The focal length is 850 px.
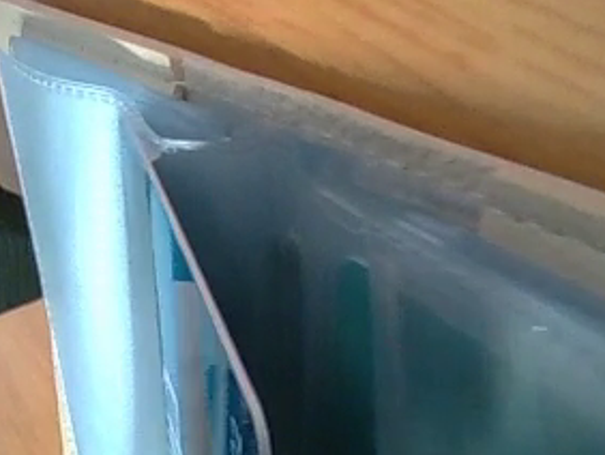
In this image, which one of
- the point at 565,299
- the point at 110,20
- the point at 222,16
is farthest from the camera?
the point at 110,20

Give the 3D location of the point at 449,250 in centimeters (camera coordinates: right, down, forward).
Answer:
(1.2, 0.2, 7.0)

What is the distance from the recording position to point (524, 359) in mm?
66

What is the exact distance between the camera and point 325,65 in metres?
0.079

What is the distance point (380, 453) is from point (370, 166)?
0.097 ft

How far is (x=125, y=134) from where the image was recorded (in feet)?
0.353

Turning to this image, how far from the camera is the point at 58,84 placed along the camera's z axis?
113 millimetres

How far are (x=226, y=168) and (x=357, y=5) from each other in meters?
0.025

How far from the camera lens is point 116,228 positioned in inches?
4.70

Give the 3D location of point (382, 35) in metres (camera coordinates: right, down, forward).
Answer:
(0.006, -0.016, 0.072)

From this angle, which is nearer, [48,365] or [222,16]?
[222,16]

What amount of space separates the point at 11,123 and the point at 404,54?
7.9 cm

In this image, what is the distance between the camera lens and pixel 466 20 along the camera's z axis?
0.064m

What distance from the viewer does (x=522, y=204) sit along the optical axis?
6.3 centimetres

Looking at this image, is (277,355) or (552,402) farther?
(277,355)

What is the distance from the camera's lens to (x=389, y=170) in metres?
0.072

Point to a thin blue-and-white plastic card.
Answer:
[219, 453]

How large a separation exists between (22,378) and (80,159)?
112 millimetres
